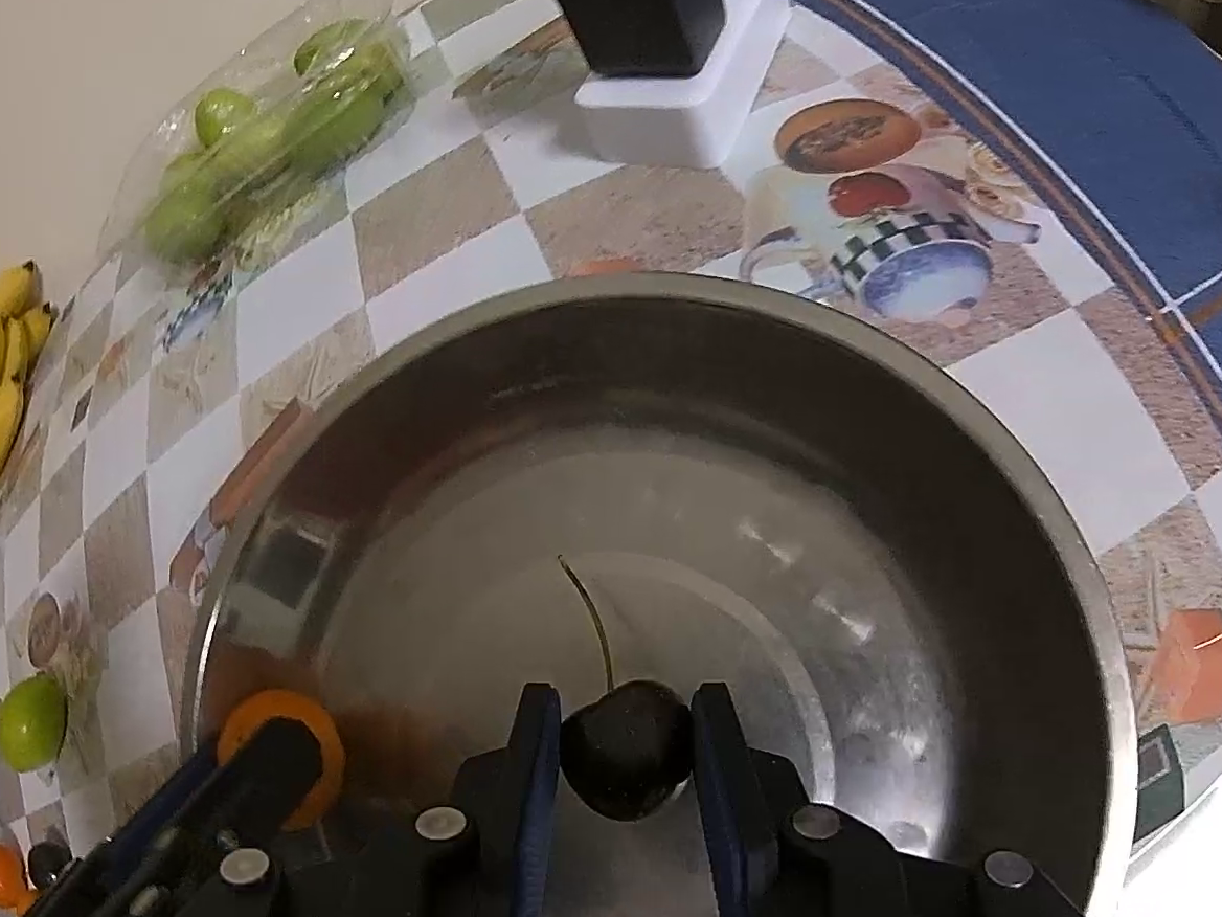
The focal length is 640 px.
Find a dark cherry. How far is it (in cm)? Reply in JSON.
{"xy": [626, 746], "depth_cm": 11.5}
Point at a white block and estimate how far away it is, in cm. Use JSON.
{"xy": [670, 119], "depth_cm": 16.8}
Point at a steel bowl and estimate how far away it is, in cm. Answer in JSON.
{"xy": [1019, 490], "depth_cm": 10.7}
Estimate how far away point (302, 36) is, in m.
0.246
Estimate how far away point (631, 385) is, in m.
0.153
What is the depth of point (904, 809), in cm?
12.2
